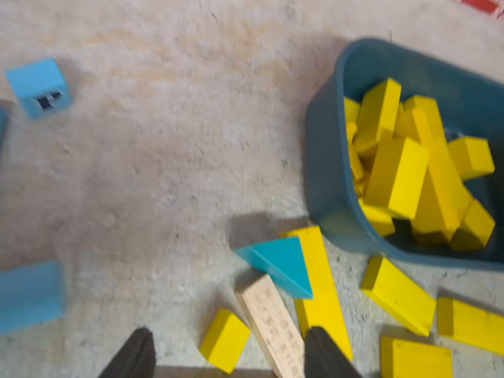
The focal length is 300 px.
To line up with the pale tan printed wood bar at [274, 335], the gripper should sidestep right.
Given the location of the small yellow wooden cube at [225, 346], the move that brings the long yellow wooden bar at [318, 280] there in camera terms is 68 mm to the left, 26 mm down and 37 mm back.
